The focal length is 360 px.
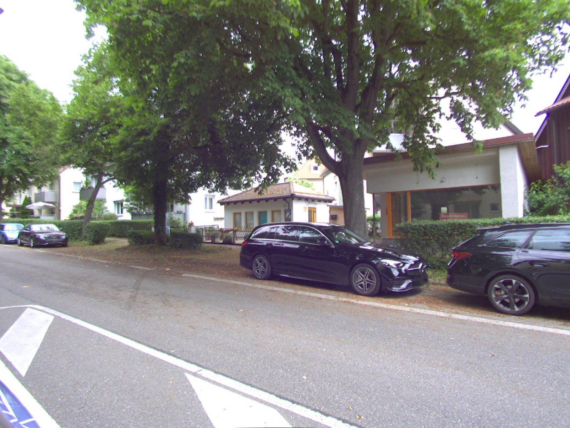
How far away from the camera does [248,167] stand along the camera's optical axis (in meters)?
17.3

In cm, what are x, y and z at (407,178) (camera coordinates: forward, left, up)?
(1483, -509, 145)

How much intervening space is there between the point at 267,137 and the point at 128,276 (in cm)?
606

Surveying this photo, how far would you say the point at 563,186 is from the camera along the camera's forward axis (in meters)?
13.0

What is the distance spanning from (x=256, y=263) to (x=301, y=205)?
1351 centimetres

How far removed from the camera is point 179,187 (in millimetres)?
17206

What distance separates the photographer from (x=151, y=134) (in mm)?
13267

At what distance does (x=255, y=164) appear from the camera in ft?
45.7

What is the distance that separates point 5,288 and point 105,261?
17.6ft

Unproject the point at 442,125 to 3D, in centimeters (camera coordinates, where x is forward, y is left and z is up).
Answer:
(965, -424, 232)

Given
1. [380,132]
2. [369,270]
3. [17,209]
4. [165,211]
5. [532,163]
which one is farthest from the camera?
[17,209]

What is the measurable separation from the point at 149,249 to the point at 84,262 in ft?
14.3

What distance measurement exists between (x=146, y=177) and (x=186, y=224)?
13200 mm

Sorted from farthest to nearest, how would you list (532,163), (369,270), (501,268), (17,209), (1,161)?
(17,209) → (1,161) → (532,163) → (369,270) → (501,268)

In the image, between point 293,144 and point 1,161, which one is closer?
point 293,144

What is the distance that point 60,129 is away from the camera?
1666 centimetres

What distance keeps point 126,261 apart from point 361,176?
350 inches

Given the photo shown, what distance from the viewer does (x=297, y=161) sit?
16.4 metres

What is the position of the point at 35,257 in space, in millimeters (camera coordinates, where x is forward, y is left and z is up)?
(14807, 10477, -1789)

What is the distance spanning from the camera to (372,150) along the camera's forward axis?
12.8 meters

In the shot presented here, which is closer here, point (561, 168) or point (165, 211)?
point (561, 168)

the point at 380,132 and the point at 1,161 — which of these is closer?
the point at 380,132

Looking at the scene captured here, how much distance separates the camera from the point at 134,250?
17.2m
